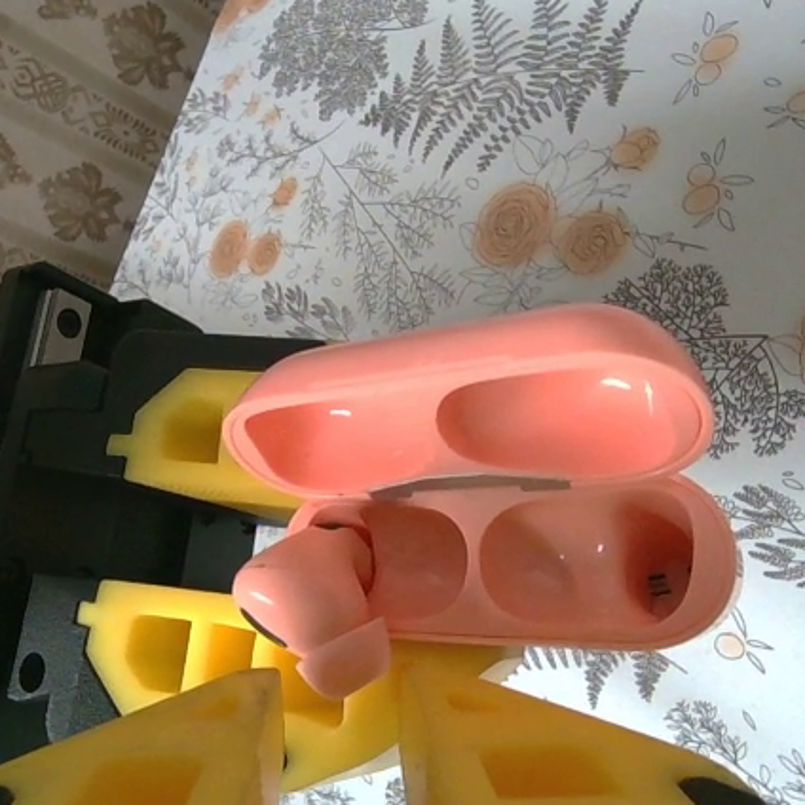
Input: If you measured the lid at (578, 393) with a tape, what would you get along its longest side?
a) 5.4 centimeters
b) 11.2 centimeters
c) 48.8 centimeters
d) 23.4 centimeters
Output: a
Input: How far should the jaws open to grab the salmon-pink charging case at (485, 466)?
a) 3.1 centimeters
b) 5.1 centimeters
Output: b
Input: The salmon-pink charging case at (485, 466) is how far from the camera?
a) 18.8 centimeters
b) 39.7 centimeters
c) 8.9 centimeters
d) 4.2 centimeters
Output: c
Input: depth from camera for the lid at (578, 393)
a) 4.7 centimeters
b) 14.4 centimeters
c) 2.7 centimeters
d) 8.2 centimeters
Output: d
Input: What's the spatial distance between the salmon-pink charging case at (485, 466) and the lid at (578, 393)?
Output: 1.4 centimeters.
